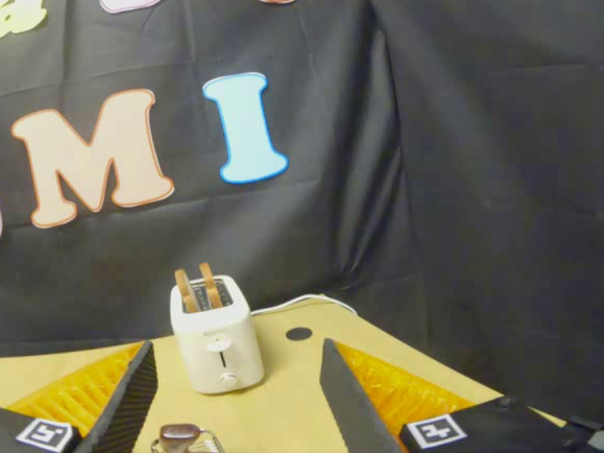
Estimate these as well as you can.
Distance of the white toaster at (217, 342) from the lens? (Unit: centimeters) Roughly is fine. Answer: Approx. 46 cm.
Distance of the spot at pixel (22, 217) from the lens? (Unit: centimeters) Roughly is fine. Answer: Approx. 58 cm.
Distance of the spot at pixel (248, 139) from the lens? (Unit: centimeters) Roughly is fine. Answer: Approx. 78 cm.
Distance of the spot at pixel (419, 213) from the lens? (Unit: centimeters) Roughly is fine. Answer: Approx. 94 cm.
Distance of the spot at pixel (462, 69) from the lens? (Unit: centimeters) Roughly is fine. Answer: Approx. 71 cm.
Distance of the spot at pixel (296, 412) from the lens? (Unit: centimeters) Roughly is fine. Answer: Approx. 45 cm.
Given 20 cm, is the spot at pixel (41, 18) nearer the camera than that? Return a boolean. Answer: False
